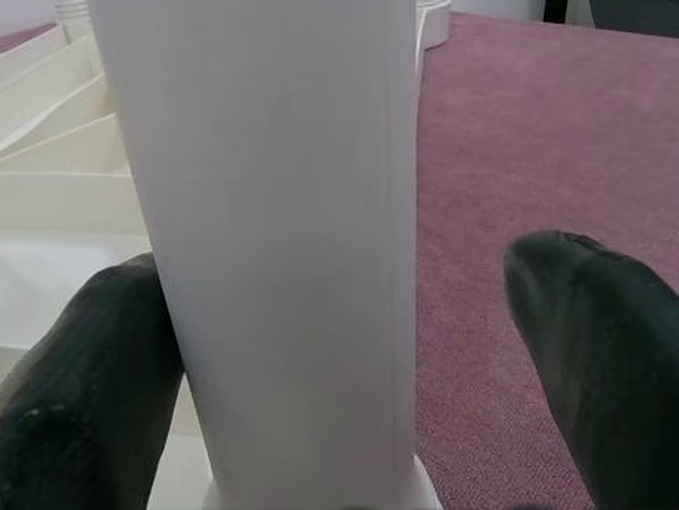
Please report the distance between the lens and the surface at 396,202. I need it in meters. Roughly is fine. 0.07
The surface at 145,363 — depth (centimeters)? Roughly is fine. 7
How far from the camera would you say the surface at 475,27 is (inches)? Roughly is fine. 23
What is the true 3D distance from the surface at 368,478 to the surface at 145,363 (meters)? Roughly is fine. 0.04
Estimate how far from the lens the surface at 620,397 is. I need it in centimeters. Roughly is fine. 7
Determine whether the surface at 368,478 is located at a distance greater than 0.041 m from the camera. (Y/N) Y
